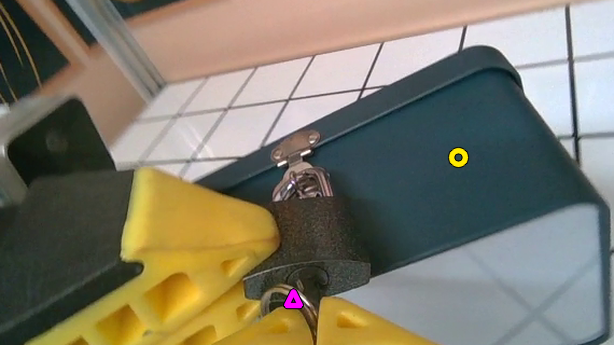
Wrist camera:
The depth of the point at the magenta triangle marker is 9.6 cm.
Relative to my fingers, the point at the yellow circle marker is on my right.
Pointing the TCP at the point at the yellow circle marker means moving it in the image up.
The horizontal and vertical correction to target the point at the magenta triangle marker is 0.5 cm left and 0.4 cm up.
